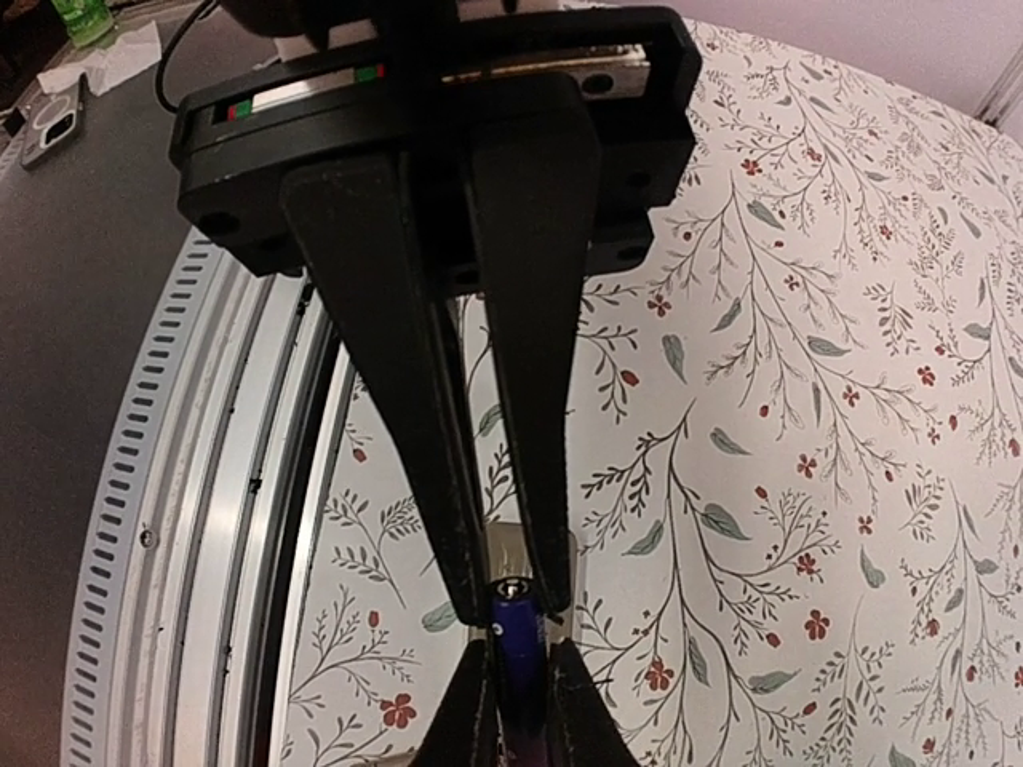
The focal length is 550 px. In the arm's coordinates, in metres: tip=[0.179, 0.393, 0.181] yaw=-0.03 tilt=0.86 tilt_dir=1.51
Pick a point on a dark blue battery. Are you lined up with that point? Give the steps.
Dark blue battery: pixel (520, 635)
Spot straight below the gripper: (520, 658)
Error right in the image ~ 0.000 m
Error up in the image ~ 0.006 m
Image right, in the arm's axes = (cos(yaw), sin(yaw)) = (cos(-0.03), sin(-0.03)) = (1.000, -0.030)
Image up, in the arm's axes = (-sin(yaw), cos(yaw)) = (0.030, 1.000)
Move = error right * image right + error up * image up = 0.000 * (1.000, -0.030) + 0.006 * (0.030, 1.000) = (0.000, 0.006) m
Target = tip + move = (0.179, 0.393) + (0.000, 0.006) = (0.179, 0.399) m
Length of the move = sqrt(0.000**2 + 0.006**2) = 0.006 m
Lined up (within 0.02 m)? 0.006 < 0.02, so yes
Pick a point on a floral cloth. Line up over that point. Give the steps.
Floral cloth: pixel (796, 403)
Spot straight below the gripper: (520, 658)
Error right in the image ~ 0.177 m
Error up in the image ~ 0.116 m
Image right, in the arm's axes = (cos(yaw), sin(yaw)) = (cos(-0.03), sin(-0.03)) = (1.000, -0.030)
Image up, in the arm's axes = (-sin(yaw), cos(yaw)) = (0.030, 1.000)
Move = error right * image right + error up * image up = 0.177 * (1.000, -0.030) + 0.116 * (0.030, 1.000) = (0.180, 0.111) m
Target = tip + move = (0.179, 0.393) + (0.180, 0.111) = (0.359, 0.504) m
Length of the move = sqrt(0.180**2 + 0.111**2) = 0.211 m
Lined up before the move (within 0.02 m)? 0.211 >= 0.02, so no
